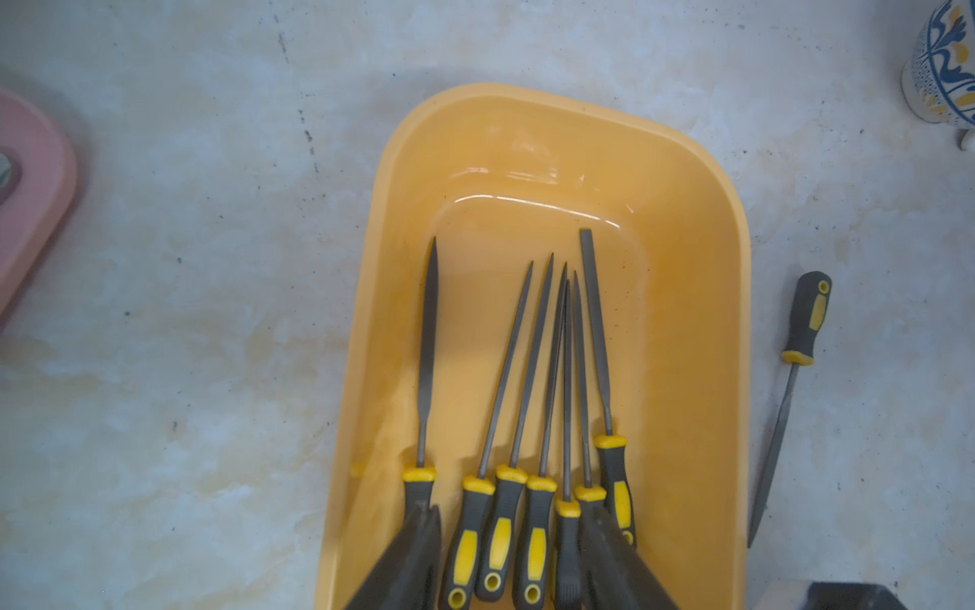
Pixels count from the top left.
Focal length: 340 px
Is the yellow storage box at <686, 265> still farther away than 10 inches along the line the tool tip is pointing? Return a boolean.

false

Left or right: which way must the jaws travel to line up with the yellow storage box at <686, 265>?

right

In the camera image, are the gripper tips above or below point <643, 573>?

above

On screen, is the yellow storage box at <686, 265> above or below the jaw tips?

above

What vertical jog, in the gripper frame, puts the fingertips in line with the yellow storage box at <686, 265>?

up 1.2 inches

